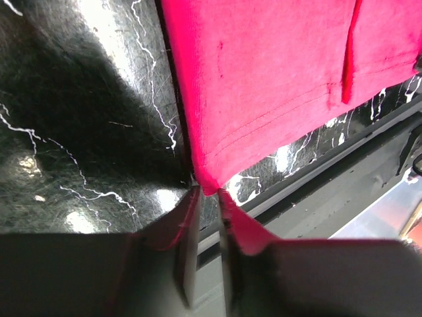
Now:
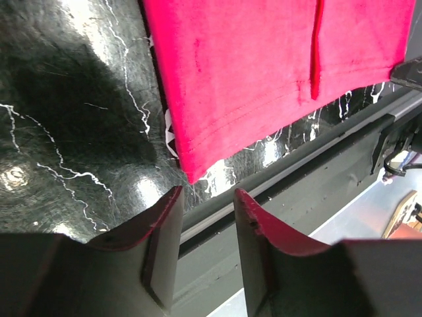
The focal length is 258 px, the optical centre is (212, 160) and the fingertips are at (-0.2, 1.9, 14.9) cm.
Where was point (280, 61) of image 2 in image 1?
[311, 62]
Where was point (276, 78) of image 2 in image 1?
[305, 81]
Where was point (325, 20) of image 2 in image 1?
[362, 13]
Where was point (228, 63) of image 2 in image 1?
[253, 66]
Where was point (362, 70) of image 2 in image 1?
[394, 67]
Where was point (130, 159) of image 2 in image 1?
[154, 176]
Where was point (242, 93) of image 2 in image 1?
[268, 99]
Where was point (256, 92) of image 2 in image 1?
[283, 97]
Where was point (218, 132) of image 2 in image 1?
[239, 142]
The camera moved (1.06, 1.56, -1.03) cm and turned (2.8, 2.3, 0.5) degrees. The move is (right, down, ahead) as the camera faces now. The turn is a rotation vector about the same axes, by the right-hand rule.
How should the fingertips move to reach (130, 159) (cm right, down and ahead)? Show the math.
Match in image 1: (154, 176)
Lens distortion: small
Corrected for the turn = (154, 176) rotated by (-2.8, -2.3, -0.5) degrees = (143, 189)
Shift in y = 189 - 159 = 30 px
Pixels from centre = 189 - 160 = 29 px
Depth = (focal length · move down - pixels from centre · move ahead) / shift = (258 · 1.56 - 29 · (-1.03)) / 30 = (402.48 - (-29.87)) / 30 = 432.35 / 30 = 14.4 cm
Right of the camera = (x - centre x) · depth / focal length = (130 - 212) · 14.4 / 258 = -4.6 cm
Down from the camera = (y - centre y) · depth / focal length = (159 - 160) · 14.4 / 258 = -0.1 cm
From the fingertips = (right, down, depth) - fingertips = (-4.6, -0.1, 14.4) - (-0.2, 1.9, 14.9) = (-4.4, -2.0, -0.5) cm
Is that point where the fingertips would close? maybe
